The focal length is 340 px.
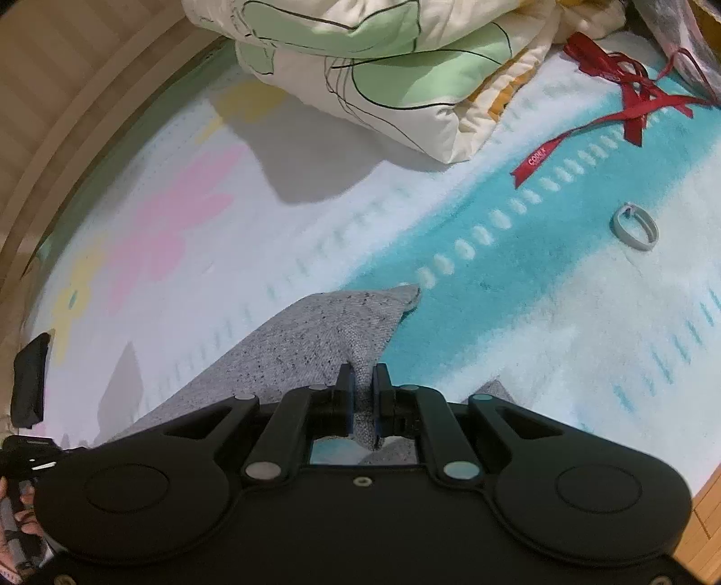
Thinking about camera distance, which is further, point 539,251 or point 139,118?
point 139,118

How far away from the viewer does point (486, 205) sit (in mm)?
235

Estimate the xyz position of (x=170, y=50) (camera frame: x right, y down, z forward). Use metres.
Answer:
(-0.563, -0.729, 0.622)

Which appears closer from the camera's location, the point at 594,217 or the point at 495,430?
the point at 495,430

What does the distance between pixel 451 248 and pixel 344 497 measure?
0.21 meters

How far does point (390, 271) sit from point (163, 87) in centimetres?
99.5

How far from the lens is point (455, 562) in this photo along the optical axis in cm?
3.6

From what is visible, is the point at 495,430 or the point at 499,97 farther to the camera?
the point at 499,97

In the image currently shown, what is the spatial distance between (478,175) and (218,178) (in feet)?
1.12

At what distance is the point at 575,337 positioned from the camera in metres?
0.19

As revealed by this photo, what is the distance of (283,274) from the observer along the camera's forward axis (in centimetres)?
30.1

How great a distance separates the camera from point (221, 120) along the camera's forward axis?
47.3 centimetres

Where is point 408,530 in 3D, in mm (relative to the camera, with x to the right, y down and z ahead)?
(7, 36, 43)

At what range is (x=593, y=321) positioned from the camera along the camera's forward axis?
188 mm

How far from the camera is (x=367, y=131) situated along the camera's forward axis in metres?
0.32

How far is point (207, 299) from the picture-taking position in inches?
13.14

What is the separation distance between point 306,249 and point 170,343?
0.20 metres
